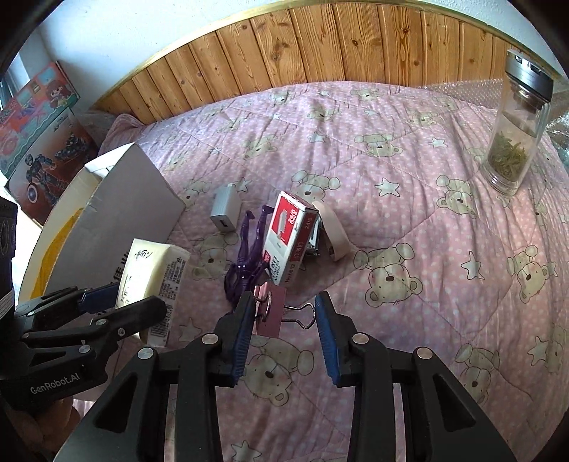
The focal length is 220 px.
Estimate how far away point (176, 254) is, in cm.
13.9
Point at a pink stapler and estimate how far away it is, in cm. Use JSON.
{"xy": [329, 231], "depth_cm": 17.8}
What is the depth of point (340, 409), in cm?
12.3
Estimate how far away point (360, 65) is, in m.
0.341
